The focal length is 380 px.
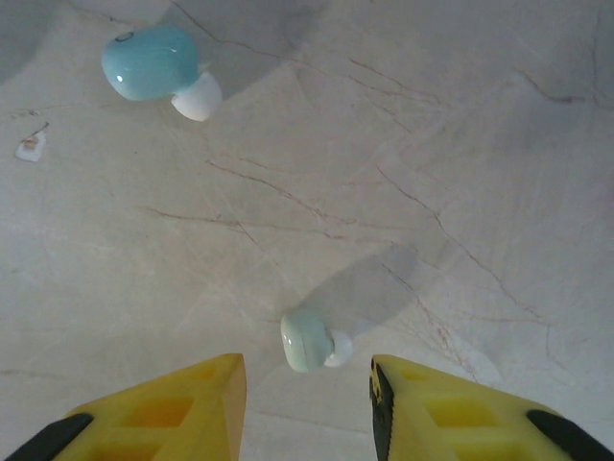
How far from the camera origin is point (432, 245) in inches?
5.13

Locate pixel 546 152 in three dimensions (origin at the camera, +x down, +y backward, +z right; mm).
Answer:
(-27, -127, 83)

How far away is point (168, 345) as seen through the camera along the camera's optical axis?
0.12 metres

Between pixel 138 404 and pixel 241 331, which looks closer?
pixel 138 404

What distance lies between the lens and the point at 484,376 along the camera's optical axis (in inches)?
6.16

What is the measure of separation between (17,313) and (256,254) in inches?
2.82

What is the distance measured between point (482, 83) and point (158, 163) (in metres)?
0.10

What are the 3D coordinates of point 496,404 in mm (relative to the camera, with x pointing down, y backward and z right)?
(30, -65, 34)

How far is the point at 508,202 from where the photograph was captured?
0.429 ft

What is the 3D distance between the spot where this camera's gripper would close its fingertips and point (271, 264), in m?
0.04

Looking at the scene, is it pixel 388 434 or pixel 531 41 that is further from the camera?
pixel 531 41

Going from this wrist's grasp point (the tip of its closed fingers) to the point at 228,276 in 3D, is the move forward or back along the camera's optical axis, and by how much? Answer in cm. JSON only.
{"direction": "forward", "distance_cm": 2.6}

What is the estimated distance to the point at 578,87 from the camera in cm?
12.2

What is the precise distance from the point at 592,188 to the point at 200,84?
13.9 centimetres

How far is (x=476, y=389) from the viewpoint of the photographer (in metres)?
0.07

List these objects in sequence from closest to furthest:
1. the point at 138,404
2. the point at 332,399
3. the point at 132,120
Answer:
1. the point at 138,404
2. the point at 132,120
3. the point at 332,399

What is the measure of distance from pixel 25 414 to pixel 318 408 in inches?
3.89

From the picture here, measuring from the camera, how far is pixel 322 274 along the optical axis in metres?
0.12

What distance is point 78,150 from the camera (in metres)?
0.10

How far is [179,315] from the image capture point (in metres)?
0.12

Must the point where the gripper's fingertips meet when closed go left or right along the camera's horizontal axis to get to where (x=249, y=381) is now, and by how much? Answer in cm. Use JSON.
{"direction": "left", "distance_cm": 2.0}

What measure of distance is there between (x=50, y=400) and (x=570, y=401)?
0.701 feet

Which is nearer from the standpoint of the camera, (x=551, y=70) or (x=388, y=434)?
(x=388, y=434)

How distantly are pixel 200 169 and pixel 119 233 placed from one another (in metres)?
0.03

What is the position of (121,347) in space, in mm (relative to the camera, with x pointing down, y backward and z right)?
(37, -119, -58)

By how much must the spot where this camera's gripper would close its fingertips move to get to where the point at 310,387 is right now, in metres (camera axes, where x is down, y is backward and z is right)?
(0.023, -0.047, 0.001)

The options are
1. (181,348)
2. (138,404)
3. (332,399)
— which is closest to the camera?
(138,404)
